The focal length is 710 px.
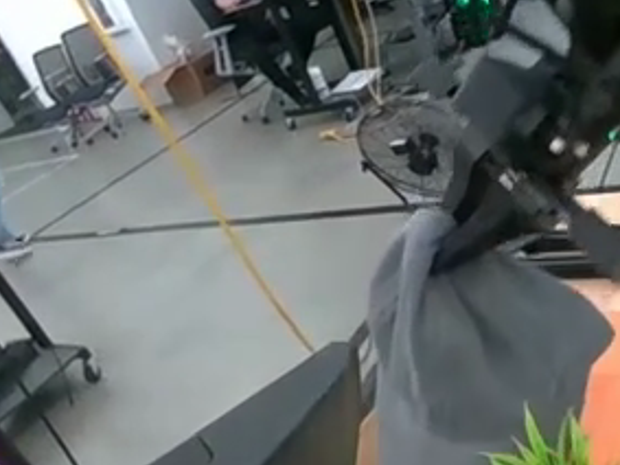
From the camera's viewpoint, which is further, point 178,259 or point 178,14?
point 178,14

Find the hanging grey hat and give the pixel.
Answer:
[469, 365]

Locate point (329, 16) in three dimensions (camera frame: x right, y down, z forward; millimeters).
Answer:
(155, -1526, 5089)

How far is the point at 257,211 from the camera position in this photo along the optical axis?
4018 millimetres

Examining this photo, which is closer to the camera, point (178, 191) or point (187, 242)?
point (187, 242)

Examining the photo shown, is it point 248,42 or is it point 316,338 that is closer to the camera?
point 316,338

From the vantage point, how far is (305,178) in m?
4.193

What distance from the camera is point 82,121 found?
6430 mm

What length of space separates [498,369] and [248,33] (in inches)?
200.75

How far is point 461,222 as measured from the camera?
415 millimetres

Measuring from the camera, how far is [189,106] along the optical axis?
6.613m

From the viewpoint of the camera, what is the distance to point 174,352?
2927 millimetres

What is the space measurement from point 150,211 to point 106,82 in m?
2.246

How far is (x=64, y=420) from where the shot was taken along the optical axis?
2.813m

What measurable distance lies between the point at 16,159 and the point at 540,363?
21.072 feet

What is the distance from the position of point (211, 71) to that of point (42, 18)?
1.332 meters

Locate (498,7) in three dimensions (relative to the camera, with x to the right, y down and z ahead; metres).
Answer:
(0.098, -0.117, 0.357)

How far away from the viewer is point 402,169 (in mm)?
2908
